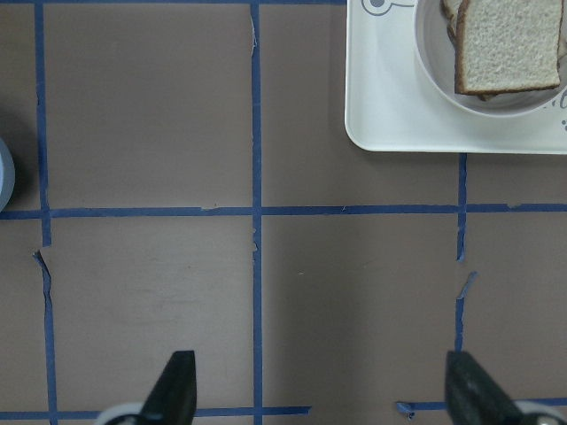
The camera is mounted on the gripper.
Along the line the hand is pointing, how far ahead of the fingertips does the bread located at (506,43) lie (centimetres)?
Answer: 31.0 cm
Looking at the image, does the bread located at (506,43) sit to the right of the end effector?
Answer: yes
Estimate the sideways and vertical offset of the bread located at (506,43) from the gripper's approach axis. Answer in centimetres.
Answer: 22.4 cm to the right; 20.9 cm up
